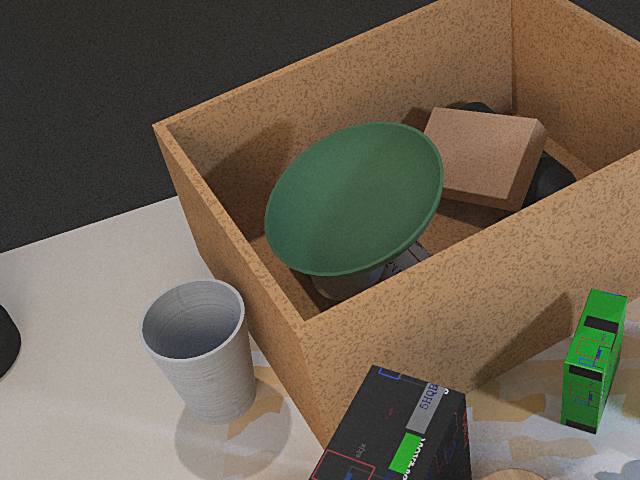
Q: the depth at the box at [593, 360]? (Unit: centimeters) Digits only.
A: 64.3
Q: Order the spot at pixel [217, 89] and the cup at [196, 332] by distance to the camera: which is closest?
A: cup at [196, 332]
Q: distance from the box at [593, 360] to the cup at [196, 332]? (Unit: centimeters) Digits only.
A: 33.3
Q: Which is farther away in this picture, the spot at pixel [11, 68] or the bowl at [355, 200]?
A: spot at pixel [11, 68]
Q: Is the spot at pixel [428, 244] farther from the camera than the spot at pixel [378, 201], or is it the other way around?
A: spot at pixel [428, 244]
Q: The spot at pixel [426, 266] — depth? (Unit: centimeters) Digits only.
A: 61.8
